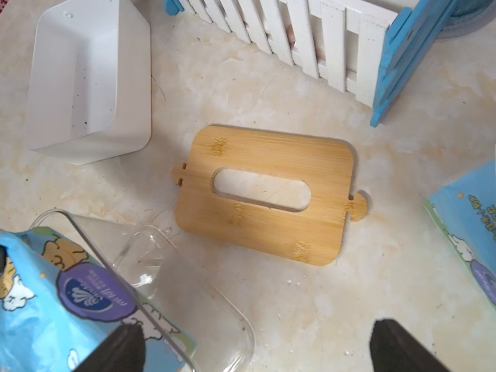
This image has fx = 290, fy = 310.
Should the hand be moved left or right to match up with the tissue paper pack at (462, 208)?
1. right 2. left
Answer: 1
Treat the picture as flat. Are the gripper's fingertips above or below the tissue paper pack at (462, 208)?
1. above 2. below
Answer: 2
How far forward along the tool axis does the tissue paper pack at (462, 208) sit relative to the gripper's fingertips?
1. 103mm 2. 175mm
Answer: 1
